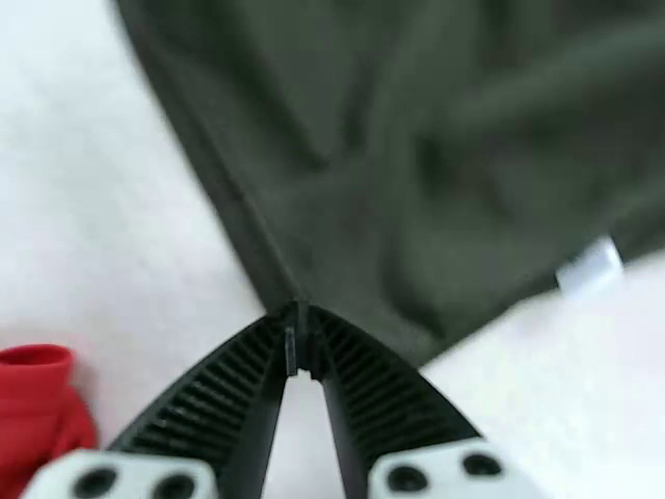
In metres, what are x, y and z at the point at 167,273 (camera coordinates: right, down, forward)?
(-0.064, 0.010, 0.182)

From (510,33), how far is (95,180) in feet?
0.52

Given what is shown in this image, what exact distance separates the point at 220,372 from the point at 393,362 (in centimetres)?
3.7

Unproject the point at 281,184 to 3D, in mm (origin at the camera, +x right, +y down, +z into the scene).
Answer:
(-18, -23, 166)

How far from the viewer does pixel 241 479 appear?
81mm

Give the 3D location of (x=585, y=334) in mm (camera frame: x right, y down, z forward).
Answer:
(81, 27, 150)

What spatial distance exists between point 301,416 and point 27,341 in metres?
0.12

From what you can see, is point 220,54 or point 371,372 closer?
point 371,372

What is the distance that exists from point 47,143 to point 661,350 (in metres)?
0.23

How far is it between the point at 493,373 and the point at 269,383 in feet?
0.29

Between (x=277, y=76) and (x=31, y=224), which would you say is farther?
(x=31, y=224)

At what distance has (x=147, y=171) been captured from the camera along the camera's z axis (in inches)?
7.05

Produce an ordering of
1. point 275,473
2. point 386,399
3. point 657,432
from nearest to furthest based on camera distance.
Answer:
point 386,399
point 657,432
point 275,473

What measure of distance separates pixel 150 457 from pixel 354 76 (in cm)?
12.9

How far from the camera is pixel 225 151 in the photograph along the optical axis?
16.9cm

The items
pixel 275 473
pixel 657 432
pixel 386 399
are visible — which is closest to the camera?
pixel 386 399

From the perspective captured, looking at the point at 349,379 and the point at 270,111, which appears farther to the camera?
the point at 270,111

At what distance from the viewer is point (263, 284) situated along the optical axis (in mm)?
171

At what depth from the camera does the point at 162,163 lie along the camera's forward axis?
0.581ft

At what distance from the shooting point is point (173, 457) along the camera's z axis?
78 mm

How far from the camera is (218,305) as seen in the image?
179mm

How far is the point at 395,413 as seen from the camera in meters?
0.09

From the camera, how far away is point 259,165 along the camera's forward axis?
0.17 meters
